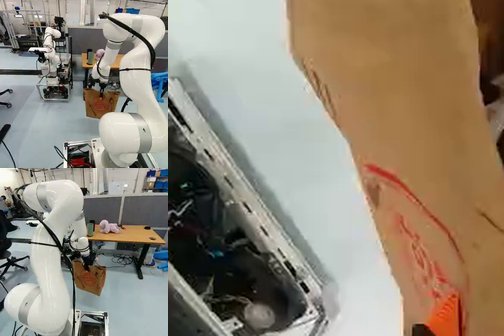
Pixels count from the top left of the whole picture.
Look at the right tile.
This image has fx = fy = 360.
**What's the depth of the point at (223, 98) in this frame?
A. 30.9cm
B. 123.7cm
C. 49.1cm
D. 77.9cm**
D

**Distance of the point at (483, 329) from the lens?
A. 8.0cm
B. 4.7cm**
A

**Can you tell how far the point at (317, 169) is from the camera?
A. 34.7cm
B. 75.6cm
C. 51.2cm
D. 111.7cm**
B

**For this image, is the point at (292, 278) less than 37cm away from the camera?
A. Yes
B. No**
B

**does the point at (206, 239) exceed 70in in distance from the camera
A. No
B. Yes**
A

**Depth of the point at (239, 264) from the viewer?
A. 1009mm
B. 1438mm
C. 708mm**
C

